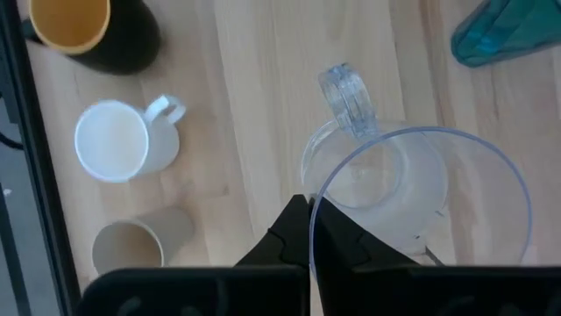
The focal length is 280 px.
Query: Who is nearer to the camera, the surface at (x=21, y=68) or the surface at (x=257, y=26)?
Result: The surface at (x=257, y=26)
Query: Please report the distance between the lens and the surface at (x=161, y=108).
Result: Roughly 31.4 cm
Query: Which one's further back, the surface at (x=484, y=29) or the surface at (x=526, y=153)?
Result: The surface at (x=526, y=153)
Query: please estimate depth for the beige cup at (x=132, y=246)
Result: Roughly 32.8 cm
